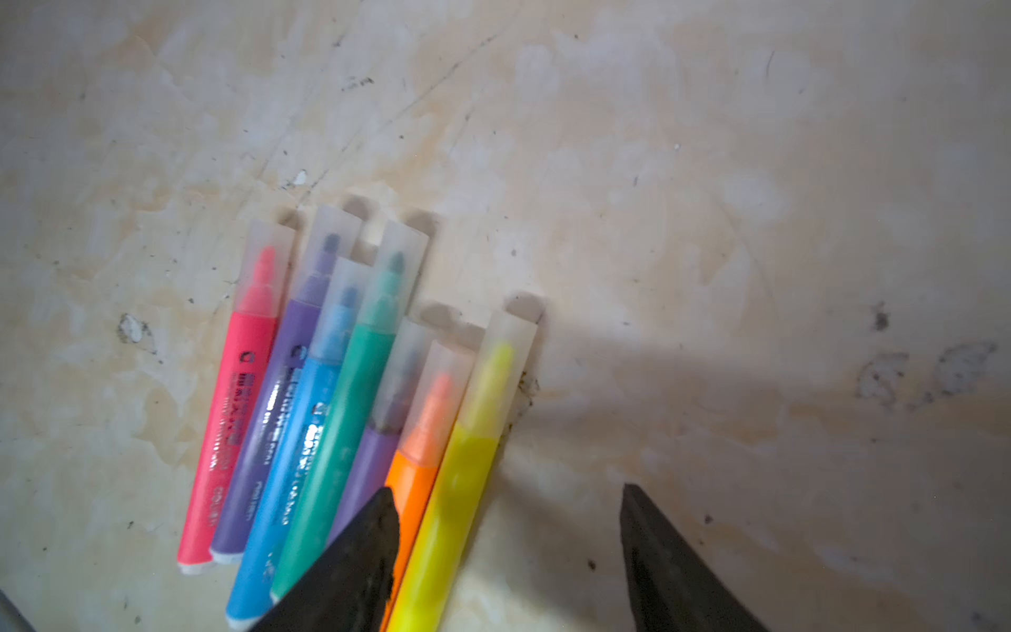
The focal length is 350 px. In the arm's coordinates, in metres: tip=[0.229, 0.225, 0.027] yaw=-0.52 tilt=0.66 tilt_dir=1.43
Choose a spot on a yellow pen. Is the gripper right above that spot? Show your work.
Yellow pen: pixel (465, 482)
Where the gripper would land: (529, 486)
Offset right in the picture ≈ -0.018 m
Offset up in the picture ≈ 0.002 m
Picture right, in the arm's axes = (cos(yaw), sin(yaw)) = (cos(-0.52), sin(-0.52)) = (0.868, -0.497)
Picture up, in the arm's axes = (-sin(yaw), cos(yaw)) = (0.497, 0.868)
Move = offset right × picture right + offset up × picture up = -0.018 × (0.868, -0.497) + 0.002 × (0.497, 0.868) = (-0.015, 0.011) m
Goal = tip + move = (0.229, 0.225) + (-0.015, 0.011) = (0.214, 0.236) m
Distance to move = √((-0.015)² + 0.011²) = 0.019 m
Lined up (within 0.02 m)? 0.019 < 0.02, so yes
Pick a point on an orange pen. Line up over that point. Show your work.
Orange pen: pixel (412, 482)
Where the gripper would land: (529, 486)
Offset right in the picture ≈ -0.035 m
Offset up in the picture ≈ 0.002 m
Picture right, in the arm's axes = (cos(yaw), sin(yaw)) = (cos(-0.52), sin(-0.52)) = (0.868, -0.497)
Picture up, in the arm's axes = (-sin(yaw), cos(yaw)) = (0.497, 0.868)
Move = offset right × picture right + offset up × picture up = -0.035 × (0.868, -0.497) + 0.002 × (0.497, 0.868) = (-0.029, 0.019) m
Goal = tip + move = (0.229, 0.225) + (-0.029, 0.019) = (0.200, 0.244) m
Distance to move = √((-0.029)² + 0.019²) = 0.035 m
Lined up before moving (within 0.02 m)? 0.035 ≥ 0.02, so no
